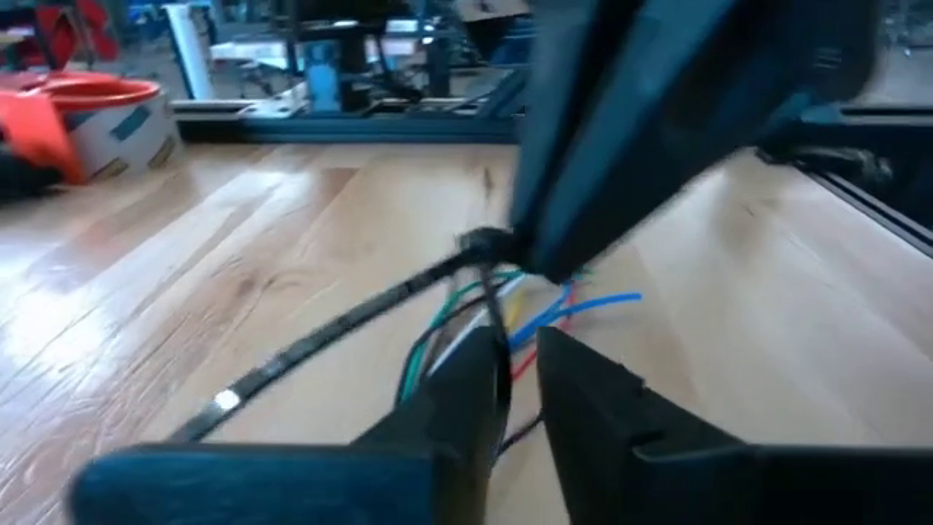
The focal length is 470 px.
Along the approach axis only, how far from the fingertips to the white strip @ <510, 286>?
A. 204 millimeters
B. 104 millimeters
B

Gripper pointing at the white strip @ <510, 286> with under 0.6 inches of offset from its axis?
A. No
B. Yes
A

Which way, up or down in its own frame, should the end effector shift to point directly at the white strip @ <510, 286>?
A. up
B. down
B

